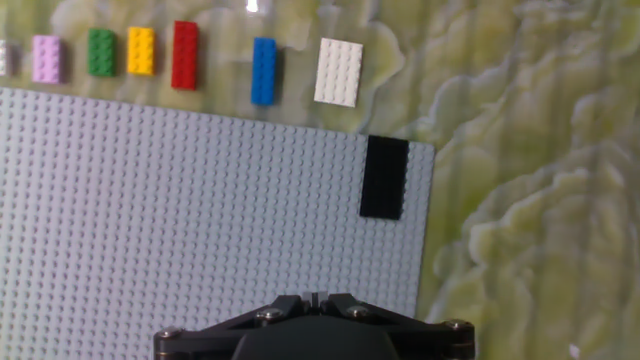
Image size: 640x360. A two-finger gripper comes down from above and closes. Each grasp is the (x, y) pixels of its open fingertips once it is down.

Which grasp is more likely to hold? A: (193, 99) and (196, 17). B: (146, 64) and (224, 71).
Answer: A

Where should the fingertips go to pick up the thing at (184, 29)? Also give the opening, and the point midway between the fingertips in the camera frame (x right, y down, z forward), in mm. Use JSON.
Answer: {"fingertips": [[181, 106], [184, 8]], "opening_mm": 71, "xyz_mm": [-102, -86, 331]}

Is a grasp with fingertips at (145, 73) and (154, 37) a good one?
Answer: No

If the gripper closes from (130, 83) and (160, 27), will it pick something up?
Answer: Yes

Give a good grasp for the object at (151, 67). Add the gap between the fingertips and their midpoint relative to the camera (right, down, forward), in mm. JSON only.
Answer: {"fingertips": [[133, 87], [150, 19]], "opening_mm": 51, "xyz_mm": [-130, -88, 327]}

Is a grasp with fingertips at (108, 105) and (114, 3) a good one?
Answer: Yes

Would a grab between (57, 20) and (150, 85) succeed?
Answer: No

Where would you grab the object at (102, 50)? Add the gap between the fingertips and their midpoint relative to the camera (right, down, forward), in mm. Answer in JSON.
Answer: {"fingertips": [[97, 93], [108, 13]], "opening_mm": 57, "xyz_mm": [-157, -87, 324]}

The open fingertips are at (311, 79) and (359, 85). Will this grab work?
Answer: No

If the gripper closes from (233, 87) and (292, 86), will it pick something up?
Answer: Yes

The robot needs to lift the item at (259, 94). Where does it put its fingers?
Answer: [[238, 71], [289, 74]]

